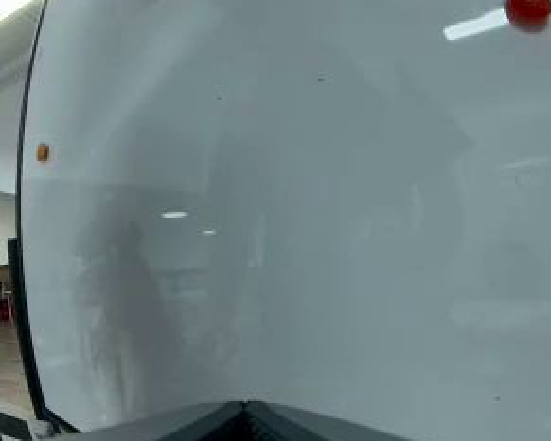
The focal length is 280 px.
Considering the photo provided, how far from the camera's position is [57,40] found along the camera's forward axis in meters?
0.393

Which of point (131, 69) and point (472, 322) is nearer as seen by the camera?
point (472, 322)

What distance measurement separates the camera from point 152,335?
0.243 m

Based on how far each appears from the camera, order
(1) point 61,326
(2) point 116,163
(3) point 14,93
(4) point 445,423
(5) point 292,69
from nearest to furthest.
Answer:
1. (4) point 445,423
2. (5) point 292,69
3. (2) point 116,163
4. (1) point 61,326
5. (3) point 14,93

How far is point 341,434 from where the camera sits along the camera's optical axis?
7.1 centimetres

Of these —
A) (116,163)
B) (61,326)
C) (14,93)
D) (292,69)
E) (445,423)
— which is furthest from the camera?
(14,93)

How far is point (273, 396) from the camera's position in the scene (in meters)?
0.188

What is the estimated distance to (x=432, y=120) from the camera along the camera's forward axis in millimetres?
161

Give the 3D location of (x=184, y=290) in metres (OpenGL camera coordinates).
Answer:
(-0.077, -0.059, -0.228)

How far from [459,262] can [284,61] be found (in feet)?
0.583

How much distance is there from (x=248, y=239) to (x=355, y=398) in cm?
13.2

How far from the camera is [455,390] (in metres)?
0.140

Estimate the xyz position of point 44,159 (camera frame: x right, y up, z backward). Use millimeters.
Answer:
(-354, 105, -364)

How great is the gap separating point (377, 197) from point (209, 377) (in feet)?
0.627

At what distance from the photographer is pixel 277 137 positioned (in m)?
0.202

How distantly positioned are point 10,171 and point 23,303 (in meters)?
3.776

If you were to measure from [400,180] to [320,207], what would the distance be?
0.168ft

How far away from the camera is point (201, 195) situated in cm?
22.6

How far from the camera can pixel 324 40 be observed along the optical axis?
0.192 meters

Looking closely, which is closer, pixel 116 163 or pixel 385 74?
pixel 385 74

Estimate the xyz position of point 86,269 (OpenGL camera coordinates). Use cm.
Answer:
(-22.8, -5.5, -29.8)

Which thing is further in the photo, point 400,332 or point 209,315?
point 209,315

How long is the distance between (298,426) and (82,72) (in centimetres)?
46.6
